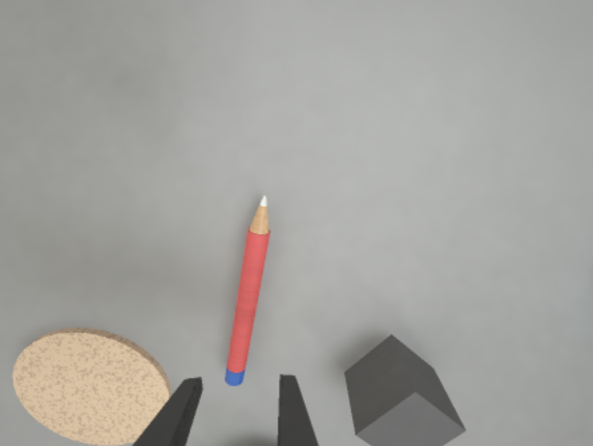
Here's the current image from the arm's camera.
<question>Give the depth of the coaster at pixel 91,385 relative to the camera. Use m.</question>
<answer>0.183 meters</answer>
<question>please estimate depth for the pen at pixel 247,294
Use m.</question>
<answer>0.153 meters</answer>
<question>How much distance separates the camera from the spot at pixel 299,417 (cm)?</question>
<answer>9.8 centimeters</answer>
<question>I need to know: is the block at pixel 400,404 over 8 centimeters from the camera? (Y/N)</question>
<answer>Y</answer>
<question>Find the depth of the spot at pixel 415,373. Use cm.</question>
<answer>15.6 centimeters</answer>
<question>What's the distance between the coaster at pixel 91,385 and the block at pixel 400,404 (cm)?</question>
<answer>17.3 centimeters</answer>
